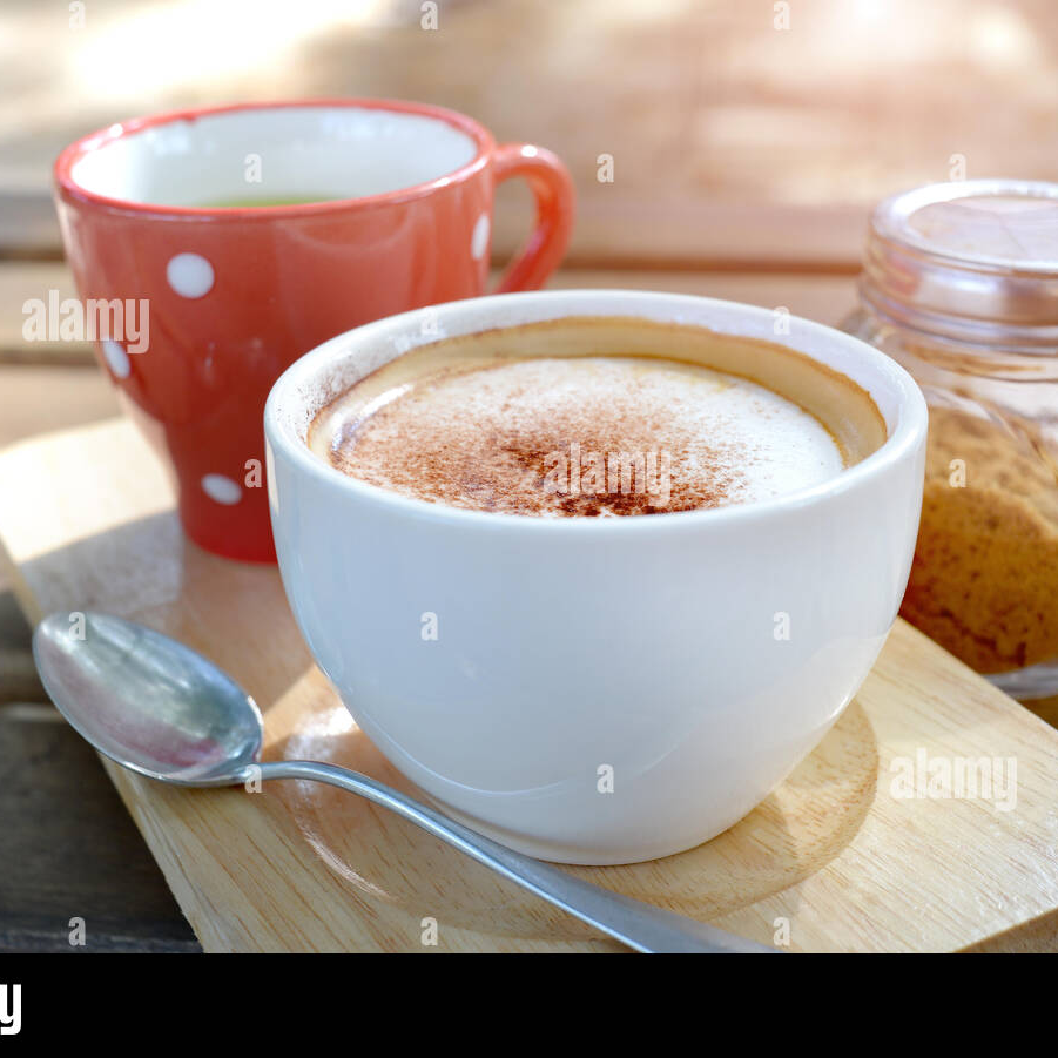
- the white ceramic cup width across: 0.09 m
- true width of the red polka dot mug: 0.09 m
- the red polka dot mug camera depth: 0.37 m
